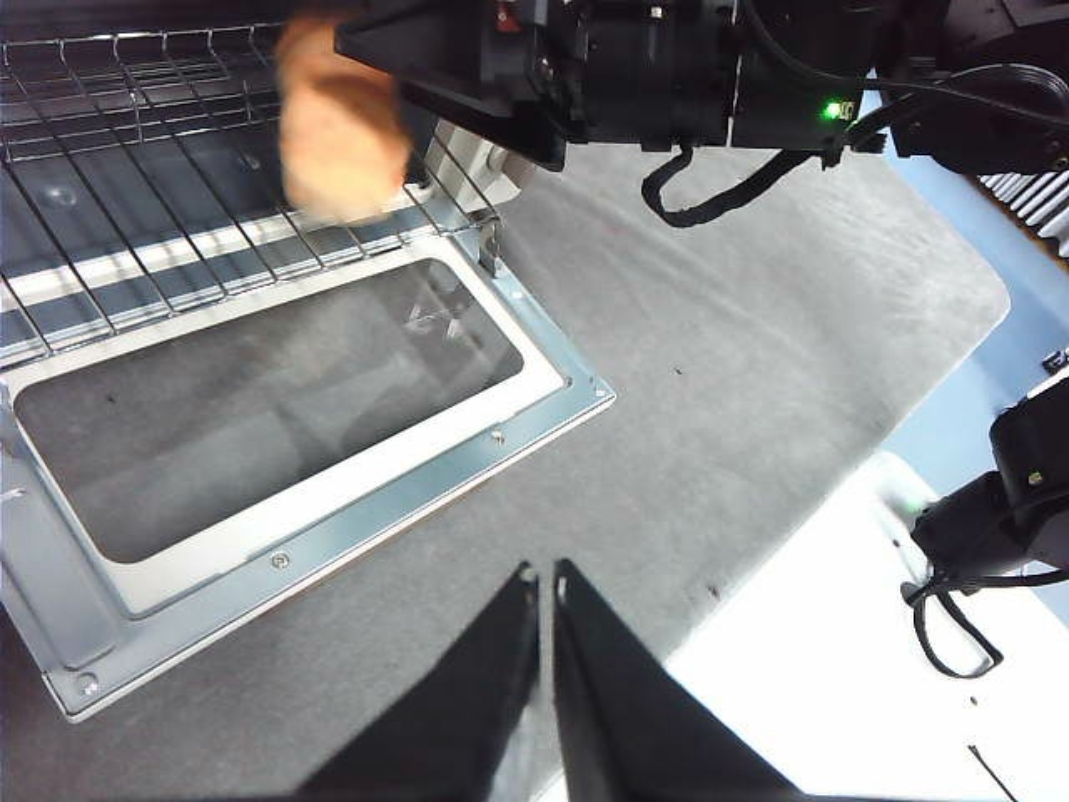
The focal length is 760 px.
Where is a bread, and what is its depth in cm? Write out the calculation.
Pixel: (343, 126)
Endpoints: (280, 120), (399, 106)
Size in the image = √((399 - 280)² + (120 - 106)²) = 120 px
Actual size ≈ 4.8 cm
Distance from the camera = focal length × actual size / size in the image = 760 × 4.8 / 120 = 30.4 cm
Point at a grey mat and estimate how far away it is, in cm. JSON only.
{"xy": [752, 385], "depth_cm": 56.4}
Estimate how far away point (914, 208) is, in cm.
86.1
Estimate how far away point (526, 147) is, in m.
0.313
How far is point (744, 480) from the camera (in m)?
0.504
